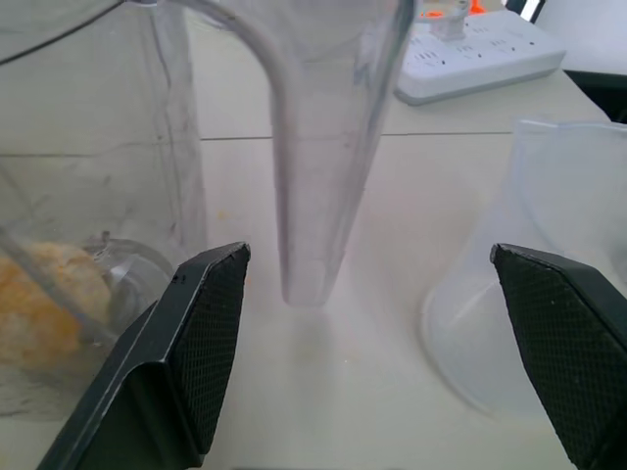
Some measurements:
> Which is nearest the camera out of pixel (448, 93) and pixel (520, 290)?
Pixel (520, 290).
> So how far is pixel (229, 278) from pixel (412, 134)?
26.0 centimetres.
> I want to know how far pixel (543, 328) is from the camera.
7.7 centimetres.
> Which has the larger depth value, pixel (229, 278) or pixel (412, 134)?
Pixel (412, 134).
